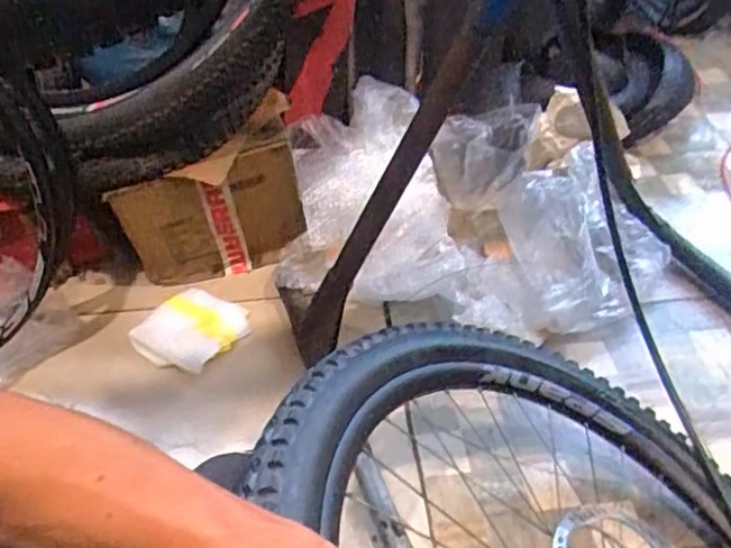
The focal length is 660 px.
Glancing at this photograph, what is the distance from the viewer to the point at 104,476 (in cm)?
35.3

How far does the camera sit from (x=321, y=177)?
3.934ft

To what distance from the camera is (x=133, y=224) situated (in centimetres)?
106.1

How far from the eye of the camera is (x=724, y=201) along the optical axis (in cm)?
131.6

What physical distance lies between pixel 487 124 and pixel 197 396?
69.5cm

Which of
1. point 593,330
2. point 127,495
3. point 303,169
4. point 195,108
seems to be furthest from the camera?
point 303,169

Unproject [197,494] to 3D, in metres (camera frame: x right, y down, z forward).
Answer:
(-0.096, 0.125, 0.376)

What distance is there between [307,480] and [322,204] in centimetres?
70.5

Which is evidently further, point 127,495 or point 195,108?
point 195,108

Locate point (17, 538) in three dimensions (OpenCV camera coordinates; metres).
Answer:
(-0.183, 0.139, 0.347)

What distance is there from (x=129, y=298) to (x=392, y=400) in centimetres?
66.1

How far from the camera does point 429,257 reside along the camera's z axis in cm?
112.0

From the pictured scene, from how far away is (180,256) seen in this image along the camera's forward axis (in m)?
1.144

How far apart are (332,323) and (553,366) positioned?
1.159 feet

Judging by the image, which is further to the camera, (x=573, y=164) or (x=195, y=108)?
(x=573, y=164)

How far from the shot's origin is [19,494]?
33.2 cm

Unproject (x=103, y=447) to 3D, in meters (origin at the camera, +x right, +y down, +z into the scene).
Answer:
(-0.144, 0.095, 0.363)

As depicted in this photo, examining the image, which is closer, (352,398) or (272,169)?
(352,398)

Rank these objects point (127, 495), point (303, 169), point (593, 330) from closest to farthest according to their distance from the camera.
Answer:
point (127, 495) → point (593, 330) → point (303, 169)

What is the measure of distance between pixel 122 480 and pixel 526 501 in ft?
2.100

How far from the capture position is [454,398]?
3.176 feet

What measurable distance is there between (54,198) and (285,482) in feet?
2.374

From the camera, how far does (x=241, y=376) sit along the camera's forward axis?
103.6 cm
